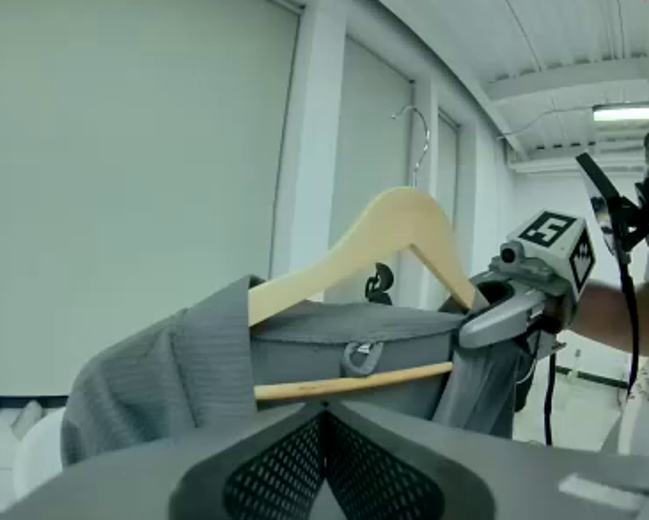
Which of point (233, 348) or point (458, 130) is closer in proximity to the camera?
point (233, 348)

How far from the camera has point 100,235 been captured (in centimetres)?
79.1

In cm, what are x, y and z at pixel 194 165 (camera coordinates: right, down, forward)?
(-50.8, -37.2, 96.6)

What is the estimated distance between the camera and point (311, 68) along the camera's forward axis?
108.4cm

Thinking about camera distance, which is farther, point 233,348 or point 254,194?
point 254,194

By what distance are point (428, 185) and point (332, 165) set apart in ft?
2.94

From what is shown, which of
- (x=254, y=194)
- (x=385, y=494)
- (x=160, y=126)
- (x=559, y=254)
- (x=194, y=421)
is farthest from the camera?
(x=254, y=194)

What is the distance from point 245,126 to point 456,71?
5.623 feet

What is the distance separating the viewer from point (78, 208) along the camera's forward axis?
740 millimetres

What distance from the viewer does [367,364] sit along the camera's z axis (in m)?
0.17

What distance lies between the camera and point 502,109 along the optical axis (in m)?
2.05

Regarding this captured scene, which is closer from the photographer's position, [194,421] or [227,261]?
[194,421]

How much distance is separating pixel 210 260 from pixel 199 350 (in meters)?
0.99

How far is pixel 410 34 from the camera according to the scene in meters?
1.49

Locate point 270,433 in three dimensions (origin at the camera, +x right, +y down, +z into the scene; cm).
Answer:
(-1.7, 5.5, 7.5)

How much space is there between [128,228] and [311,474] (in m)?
1.06

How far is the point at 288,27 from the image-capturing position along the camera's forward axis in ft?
3.64

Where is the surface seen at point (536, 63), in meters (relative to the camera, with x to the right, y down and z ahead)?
(1.700, -1.623, 1.561)

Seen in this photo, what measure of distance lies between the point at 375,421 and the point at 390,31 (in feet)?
6.71

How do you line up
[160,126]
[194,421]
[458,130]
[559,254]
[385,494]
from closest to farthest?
[385,494] < [194,421] < [559,254] < [160,126] < [458,130]

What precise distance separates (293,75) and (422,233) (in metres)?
1.34

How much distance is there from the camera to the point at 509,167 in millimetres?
2526

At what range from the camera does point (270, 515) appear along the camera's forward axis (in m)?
0.06
